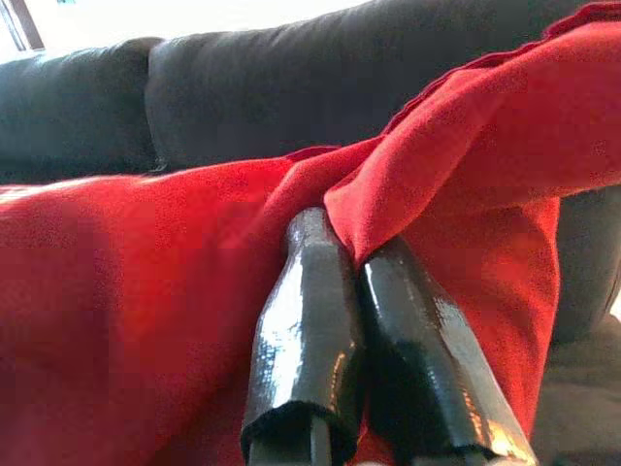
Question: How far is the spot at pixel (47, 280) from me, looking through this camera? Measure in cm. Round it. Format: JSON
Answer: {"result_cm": 8}

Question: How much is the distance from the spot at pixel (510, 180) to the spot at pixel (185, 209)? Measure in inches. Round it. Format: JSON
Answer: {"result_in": 3}

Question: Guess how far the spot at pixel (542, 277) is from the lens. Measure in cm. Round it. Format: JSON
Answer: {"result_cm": 11}

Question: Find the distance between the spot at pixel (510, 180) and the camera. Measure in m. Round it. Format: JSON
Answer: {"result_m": 0.09}

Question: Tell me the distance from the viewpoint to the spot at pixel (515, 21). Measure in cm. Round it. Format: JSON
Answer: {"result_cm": 35}

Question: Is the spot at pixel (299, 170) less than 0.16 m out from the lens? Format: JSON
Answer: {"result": true}

